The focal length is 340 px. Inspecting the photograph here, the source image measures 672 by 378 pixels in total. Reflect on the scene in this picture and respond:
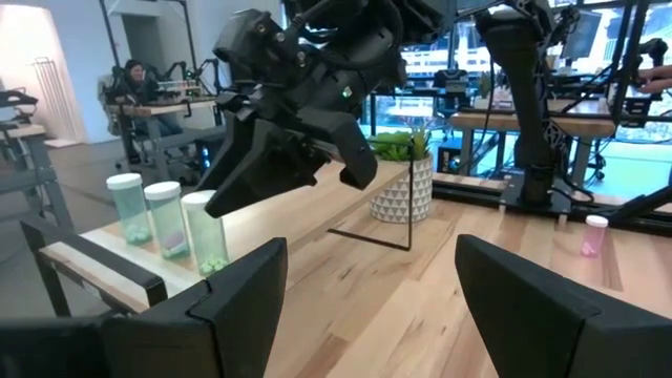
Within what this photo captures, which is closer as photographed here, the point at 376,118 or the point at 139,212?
the point at 139,212

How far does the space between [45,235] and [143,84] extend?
140.30 inches

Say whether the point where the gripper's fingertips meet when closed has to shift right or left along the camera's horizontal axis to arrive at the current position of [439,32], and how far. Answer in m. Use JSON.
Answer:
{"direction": "right", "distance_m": 0.078}

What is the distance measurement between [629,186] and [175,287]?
11.134 ft

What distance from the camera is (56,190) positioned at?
8.209 ft

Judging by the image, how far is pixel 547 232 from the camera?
24.09 inches

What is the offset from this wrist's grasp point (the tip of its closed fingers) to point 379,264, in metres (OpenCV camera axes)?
(0.053, 0.095, 0.431)

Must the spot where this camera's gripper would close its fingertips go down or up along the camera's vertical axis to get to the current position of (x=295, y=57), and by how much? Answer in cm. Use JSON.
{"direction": "up", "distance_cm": 11.1}

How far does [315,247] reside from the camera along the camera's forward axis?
600mm

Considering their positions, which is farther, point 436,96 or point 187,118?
point 436,96

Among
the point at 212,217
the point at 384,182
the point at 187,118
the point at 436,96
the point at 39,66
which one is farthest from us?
the point at 39,66

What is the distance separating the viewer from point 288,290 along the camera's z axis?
484 millimetres

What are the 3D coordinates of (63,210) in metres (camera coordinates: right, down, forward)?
(-2.086, 0.138, 2.543)

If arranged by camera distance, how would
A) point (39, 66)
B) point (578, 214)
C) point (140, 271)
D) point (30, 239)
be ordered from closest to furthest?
point (140, 271) → point (30, 239) → point (578, 214) → point (39, 66)

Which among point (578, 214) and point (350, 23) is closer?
point (350, 23)

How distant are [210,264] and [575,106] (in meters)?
2.348

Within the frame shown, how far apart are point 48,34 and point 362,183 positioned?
545.0 centimetres

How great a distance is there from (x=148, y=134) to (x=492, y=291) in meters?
3.654

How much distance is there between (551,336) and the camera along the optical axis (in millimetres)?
65

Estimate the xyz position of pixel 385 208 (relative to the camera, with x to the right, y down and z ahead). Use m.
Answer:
(0.091, 0.032, 0.670)

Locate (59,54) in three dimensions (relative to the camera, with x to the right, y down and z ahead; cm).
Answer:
(-340.3, -167.8, 408.8)

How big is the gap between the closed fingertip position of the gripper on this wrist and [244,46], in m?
0.169

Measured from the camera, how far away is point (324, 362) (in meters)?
0.362

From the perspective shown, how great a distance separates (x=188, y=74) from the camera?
11.984 feet

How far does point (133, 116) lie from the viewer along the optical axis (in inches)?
123.55

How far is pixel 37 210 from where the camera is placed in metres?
2.595

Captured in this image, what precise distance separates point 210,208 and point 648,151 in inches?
163.79
